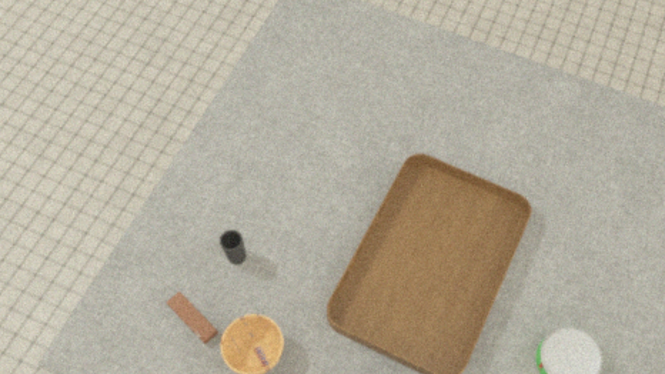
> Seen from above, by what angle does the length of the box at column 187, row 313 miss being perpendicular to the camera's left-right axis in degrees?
42 degrees
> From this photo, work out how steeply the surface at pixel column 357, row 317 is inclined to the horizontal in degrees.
0 degrees
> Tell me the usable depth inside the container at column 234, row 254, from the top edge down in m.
0.051 m
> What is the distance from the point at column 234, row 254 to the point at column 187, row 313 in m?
0.105 m
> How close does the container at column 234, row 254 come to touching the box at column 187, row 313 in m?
0.081 m
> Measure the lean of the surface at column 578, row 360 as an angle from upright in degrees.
90 degrees
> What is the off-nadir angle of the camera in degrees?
29 degrees
